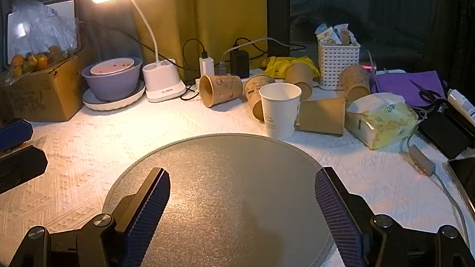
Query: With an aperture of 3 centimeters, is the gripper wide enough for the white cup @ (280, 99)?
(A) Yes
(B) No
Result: (B) No
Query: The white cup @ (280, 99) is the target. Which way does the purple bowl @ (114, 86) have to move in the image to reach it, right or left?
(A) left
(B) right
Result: (B) right
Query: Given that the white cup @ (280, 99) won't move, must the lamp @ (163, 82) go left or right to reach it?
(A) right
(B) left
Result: (A) right
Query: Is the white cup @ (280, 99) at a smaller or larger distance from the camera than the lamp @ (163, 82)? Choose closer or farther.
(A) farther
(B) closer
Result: (B) closer
